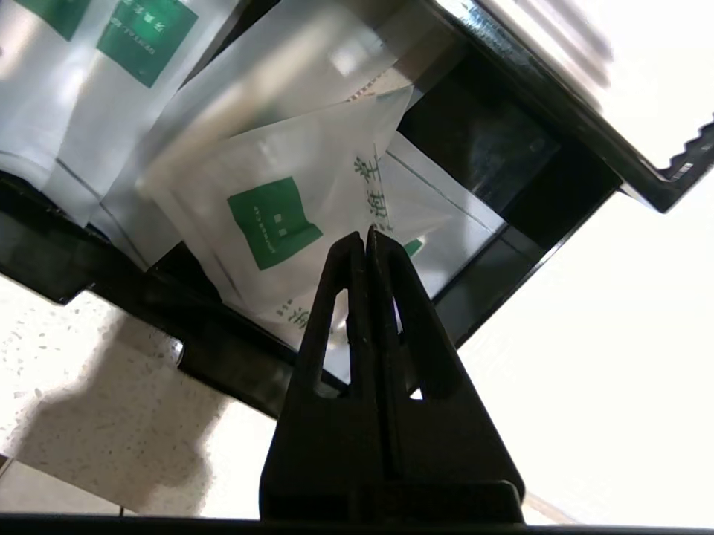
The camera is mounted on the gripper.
### need distance the spot at pixel (178,433) to the short sachet located at (274,224)
(A) 143 mm (B) 406 mm (C) 241 mm (D) 684 mm
A

### Can you estimate how far the spot at pixel (68,435) is from the spot at pixel (219,467)?
(A) 44 mm (B) 79 mm
B

### Would you say the spot at pixel (68,435) or the short sachet located at (274,224) is farther from the camera?
(A) the spot at pixel (68,435) (B) the short sachet located at (274,224)
A

### Which is nearer to us in this shot, the spot at pixel (279,239) or the spot at pixel (423,253)?
(A) the spot at pixel (423,253) (B) the spot at pixel (279,239)
B

